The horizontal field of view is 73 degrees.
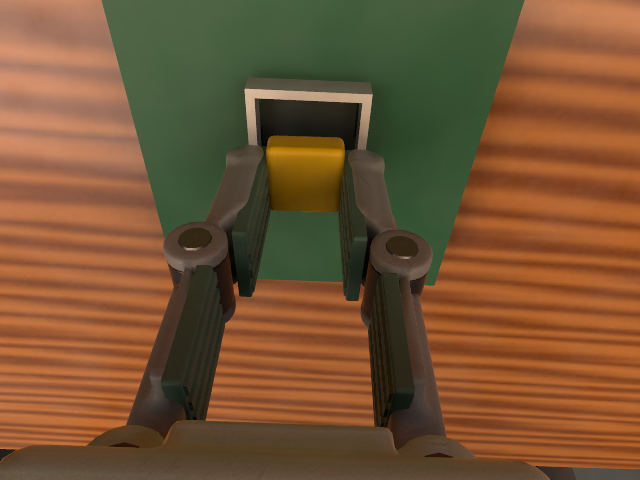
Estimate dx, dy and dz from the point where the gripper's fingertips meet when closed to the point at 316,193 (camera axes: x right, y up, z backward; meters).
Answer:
(0.004, 0.004, -0.003)

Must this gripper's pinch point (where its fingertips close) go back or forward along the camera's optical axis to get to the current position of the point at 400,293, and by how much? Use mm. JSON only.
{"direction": "back", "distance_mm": 42}

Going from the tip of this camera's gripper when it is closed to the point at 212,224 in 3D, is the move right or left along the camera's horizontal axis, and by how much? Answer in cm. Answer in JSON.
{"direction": "left", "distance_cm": 2.2}

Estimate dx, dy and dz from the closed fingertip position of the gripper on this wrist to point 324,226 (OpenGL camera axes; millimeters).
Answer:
(7, -5, -56)

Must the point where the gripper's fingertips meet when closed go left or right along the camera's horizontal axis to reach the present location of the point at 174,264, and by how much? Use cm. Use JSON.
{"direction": "left", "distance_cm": 2.8}

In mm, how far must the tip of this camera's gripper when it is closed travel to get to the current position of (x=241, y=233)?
34

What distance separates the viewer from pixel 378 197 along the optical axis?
12.0cm

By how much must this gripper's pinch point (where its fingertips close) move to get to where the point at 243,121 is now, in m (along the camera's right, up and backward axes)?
(-0.023, 0.033, -0.024)

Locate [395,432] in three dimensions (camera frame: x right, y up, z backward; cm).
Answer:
(1.4, -3.5, -7.8)

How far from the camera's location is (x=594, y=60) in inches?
6.48

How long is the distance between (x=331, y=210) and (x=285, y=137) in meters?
0.028

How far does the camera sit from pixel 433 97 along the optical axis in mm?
152

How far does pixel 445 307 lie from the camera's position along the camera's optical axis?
26.2cm

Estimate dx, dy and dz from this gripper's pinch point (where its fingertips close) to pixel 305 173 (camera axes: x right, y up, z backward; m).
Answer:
(0.001, 0.010, 0.002)

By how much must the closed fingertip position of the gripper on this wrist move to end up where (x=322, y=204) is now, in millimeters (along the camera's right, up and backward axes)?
(6, 1, -6)

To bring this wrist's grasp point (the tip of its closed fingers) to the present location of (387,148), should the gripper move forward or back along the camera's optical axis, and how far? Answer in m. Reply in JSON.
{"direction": "forward", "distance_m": 0.030}

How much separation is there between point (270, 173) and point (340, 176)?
0.022 meters

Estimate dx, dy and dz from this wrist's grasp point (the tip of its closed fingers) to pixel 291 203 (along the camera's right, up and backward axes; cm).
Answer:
(-0.4, 0.1, -0.6)

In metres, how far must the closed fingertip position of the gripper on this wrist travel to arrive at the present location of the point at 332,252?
0.070

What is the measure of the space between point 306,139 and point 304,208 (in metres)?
0.023
